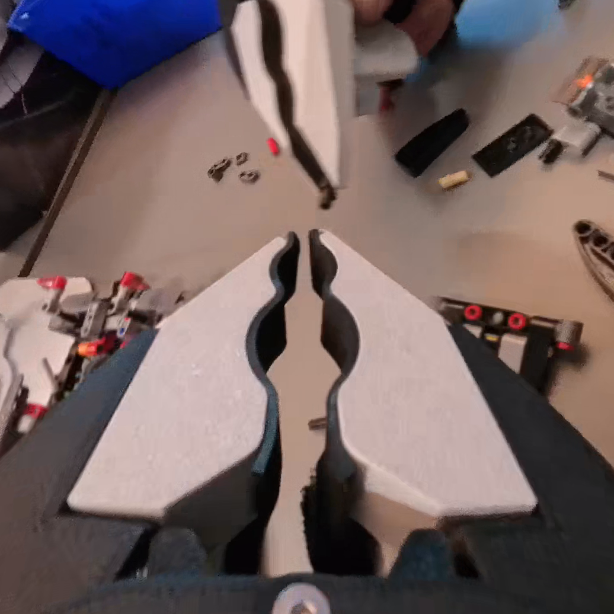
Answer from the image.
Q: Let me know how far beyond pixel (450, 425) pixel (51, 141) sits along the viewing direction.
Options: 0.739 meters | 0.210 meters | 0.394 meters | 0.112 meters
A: 0.394 meters
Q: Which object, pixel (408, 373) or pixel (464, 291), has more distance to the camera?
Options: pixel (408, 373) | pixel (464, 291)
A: pixel (464, 291)
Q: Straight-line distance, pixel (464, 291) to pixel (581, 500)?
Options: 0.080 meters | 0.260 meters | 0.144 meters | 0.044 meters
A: 0.144 meters
